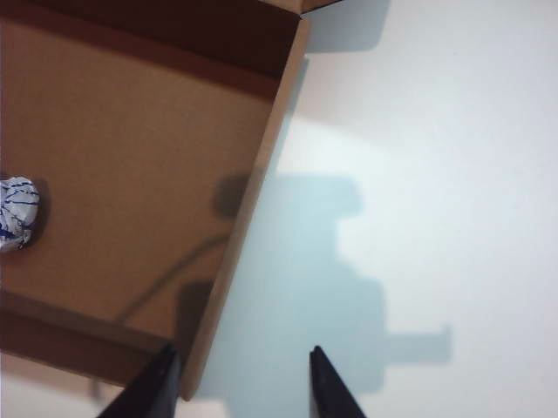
Q1. How far is the paper box at (132, 174) from where the picture was taken?
A1. 0.236 m

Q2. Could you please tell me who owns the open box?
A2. I'm sorry, but I can't tell from the photo who owns it.

Q3. Would you say the spot at pixel (122, 366) or the spot at pixel (132, 103) is farther from the camera?
A3. The spot at pixel (132, 103)

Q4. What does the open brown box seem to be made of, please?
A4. It seems to be cardboard.

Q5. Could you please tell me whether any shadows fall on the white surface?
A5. Yes, there are shadows.

Q6. Give me the range from the camera to the spot at pixel (43, 110).
A6. 0.239 m

